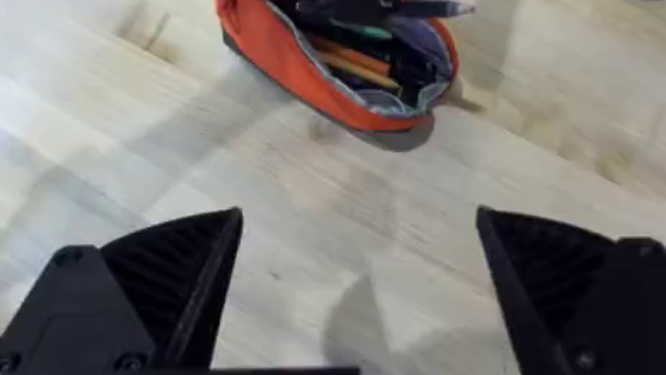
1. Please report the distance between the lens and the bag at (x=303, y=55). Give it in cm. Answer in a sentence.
Its depth is about 41.9 centimeters.
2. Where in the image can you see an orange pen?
(x=353, y=58)
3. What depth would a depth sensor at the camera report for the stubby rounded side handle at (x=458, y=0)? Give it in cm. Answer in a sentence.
There isn't a stubby rounded side handle in this view.
